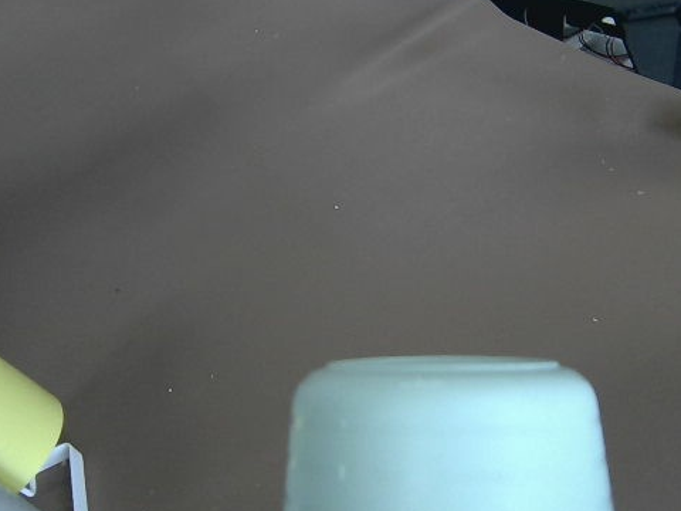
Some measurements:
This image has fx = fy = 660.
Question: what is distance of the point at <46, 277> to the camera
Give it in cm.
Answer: 58.3 cm

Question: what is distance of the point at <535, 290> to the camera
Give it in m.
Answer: 0.445 m

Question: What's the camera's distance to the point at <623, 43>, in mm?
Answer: 651 mm

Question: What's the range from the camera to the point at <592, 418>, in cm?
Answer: 11.8 cm

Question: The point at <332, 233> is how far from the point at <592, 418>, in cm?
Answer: 42.1 cm

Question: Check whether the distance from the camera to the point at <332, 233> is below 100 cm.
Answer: Yes

